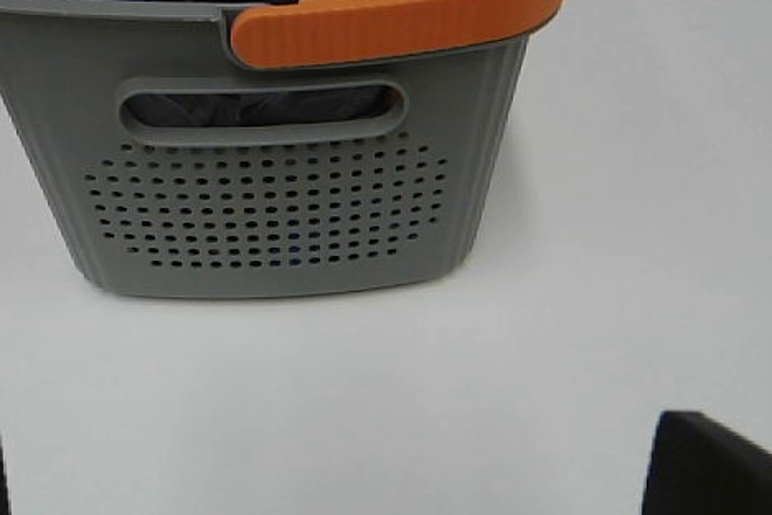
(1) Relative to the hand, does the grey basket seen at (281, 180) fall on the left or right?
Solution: left
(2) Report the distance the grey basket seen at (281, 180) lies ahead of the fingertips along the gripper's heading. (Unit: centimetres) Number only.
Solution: 25.8
